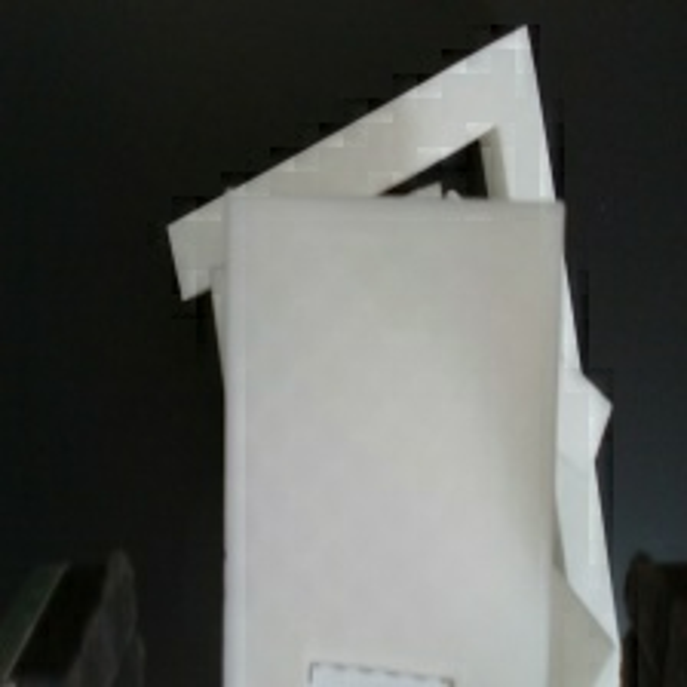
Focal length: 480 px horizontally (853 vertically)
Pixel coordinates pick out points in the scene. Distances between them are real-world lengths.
From point (283, 299) to point (29, 222) it is 8.8 in.
The camera sees point (565, 277) at a depth of 9.5 in.
In camera coordinates, point (283, 299) has a depth of 3.4 in.
Measured from the camera, point (29, 222) is 9.8 in away.
distance from point (427, 651) to point (550, 529) is roughly 1.0 in
Point (427, 651) is at a depth of 3.4 in.
The camera sees point (449, 130) at a depth of 9.0 in.
